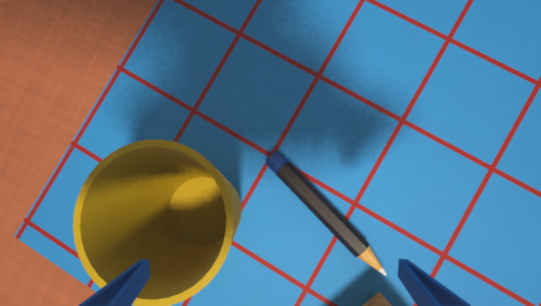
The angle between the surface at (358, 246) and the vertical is 90°.
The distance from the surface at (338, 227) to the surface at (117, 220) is 113 mm.
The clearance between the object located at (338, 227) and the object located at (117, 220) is 23 mm.
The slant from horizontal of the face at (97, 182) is 82°.
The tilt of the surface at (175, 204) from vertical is 90°.
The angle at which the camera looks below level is 82°.
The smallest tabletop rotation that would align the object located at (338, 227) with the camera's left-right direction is 46°.
